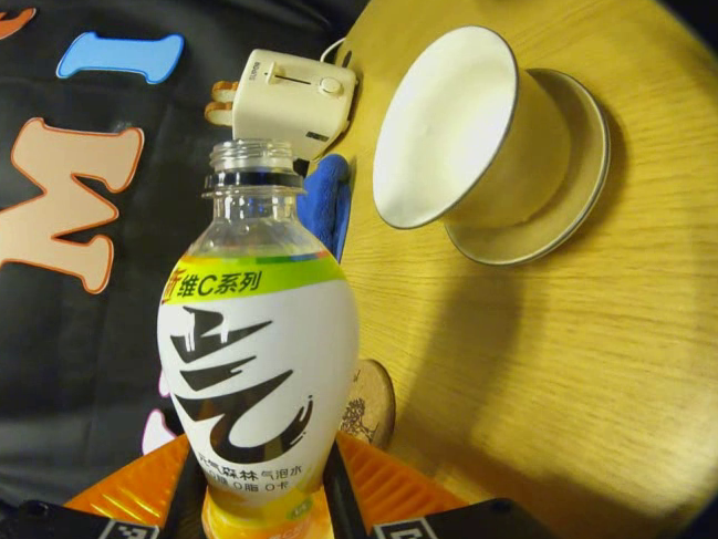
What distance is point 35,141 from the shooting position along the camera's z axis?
472 millimetres

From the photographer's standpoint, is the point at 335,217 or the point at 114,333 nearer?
the point at 335,217

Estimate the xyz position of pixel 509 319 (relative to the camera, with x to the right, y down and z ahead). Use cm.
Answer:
(5.6, 1.9, 12.1)

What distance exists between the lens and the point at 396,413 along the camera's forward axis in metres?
0.161

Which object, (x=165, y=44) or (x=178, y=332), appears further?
(x=165, y=44)

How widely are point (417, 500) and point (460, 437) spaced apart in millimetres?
44

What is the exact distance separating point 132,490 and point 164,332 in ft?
0.181

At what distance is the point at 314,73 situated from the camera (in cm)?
39.4

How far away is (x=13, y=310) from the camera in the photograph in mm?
452

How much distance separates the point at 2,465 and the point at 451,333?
3.170ft

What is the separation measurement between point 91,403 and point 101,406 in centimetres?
2.3

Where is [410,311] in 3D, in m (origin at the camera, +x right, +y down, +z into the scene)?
(0.028, 0.025, 0.185)

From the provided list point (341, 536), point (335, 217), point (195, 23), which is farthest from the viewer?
point (195, 23)

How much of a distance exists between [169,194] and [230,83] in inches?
11.25

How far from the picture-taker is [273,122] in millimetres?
412

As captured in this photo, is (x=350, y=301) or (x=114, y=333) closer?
(x=350, y=301)

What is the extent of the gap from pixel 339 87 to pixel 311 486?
1.496 feet

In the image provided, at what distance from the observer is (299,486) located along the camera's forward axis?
0.087 m

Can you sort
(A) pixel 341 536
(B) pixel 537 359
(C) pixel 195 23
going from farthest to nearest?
(C) pixel 195 23
(B) pixel 537 359
(A) pixel 341 536

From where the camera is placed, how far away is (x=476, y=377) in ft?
0.408

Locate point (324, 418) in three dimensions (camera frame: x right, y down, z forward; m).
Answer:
(-0.007, 0.044, 0.085)

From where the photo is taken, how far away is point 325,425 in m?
0.086

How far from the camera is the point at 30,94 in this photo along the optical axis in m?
0.443
